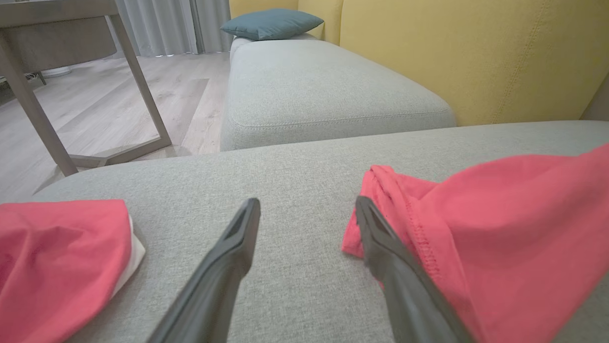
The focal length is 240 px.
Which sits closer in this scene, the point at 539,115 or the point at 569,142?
the point at 569,142

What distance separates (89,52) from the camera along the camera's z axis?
694 millimetres

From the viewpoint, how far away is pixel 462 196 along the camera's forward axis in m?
0.17

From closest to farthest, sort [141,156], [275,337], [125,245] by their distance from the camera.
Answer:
[275,337] < [125,245] < [141,156]

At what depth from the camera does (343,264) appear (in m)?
0.17

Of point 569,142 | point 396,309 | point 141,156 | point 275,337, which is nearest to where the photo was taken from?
point 396,309

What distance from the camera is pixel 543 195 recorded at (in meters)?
0.15

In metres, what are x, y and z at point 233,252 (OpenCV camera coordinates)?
(-0.022, 0.025, 0.074)

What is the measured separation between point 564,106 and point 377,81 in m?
0.44

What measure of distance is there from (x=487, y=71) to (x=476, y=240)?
1.903ft

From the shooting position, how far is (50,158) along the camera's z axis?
3.418 feet

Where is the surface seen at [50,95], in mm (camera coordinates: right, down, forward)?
(-1991, -598, 1839)

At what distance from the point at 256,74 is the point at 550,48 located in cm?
68.5

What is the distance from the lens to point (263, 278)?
164 mm

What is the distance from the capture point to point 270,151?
1.108ft

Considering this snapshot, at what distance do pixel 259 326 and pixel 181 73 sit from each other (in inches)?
105.08

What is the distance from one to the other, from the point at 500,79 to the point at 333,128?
0.39m

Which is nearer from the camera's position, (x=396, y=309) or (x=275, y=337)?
(x=396, y=309)

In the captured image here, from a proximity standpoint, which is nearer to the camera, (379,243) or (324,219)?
(379,243)

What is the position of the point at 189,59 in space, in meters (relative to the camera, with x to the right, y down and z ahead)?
(-1.332, -1.295, 2.850)

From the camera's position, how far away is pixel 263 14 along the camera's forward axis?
1531 millimetres

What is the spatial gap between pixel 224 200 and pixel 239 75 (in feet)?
2.11

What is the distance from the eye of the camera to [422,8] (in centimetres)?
72.6
